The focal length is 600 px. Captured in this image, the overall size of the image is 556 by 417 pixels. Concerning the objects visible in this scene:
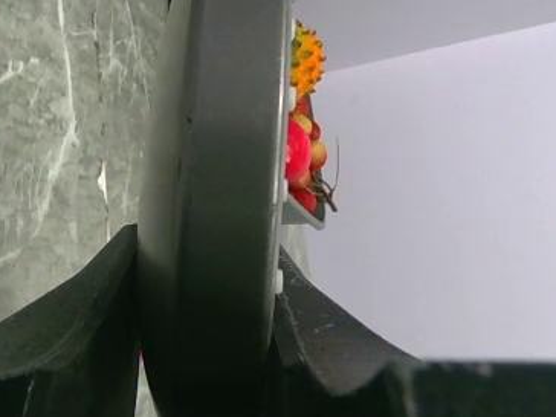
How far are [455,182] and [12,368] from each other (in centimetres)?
92.5

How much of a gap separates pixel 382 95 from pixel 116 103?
667mm

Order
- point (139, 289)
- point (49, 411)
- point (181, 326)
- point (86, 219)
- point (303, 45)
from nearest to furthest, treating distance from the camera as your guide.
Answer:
point (49, 411), point (181, 326), point (139, 289), point (86, 219), point (303, 45)

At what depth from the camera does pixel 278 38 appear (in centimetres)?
8.1

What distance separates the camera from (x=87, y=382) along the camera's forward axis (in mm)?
76

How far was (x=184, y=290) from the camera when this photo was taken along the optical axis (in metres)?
0.079

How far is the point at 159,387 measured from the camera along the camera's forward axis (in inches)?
3.48

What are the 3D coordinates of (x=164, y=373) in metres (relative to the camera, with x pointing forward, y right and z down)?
(0.085, -0.016, 0.023)

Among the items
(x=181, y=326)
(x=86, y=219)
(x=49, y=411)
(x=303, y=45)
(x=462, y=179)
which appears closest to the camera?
(x=49, y=411)

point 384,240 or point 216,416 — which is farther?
point 384,240

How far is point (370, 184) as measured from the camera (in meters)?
0.969

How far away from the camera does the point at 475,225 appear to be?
0.923m

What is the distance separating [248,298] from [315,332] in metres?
0.012

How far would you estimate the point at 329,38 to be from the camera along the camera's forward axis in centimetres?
91.0

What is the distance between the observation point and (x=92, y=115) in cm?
36.2

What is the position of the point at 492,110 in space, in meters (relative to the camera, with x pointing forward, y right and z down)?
(0.942, 0.329, -0.152)

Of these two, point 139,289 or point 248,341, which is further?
point 139,289

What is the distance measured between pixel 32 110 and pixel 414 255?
0.728 metres

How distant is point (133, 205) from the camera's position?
396 millimetres

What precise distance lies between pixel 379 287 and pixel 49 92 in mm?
707

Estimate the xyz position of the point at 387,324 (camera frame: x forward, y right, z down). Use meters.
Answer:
(0.931, 0.163, 0.174)

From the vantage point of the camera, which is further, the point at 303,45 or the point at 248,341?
the point at 303,45

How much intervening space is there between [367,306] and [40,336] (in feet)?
2.908
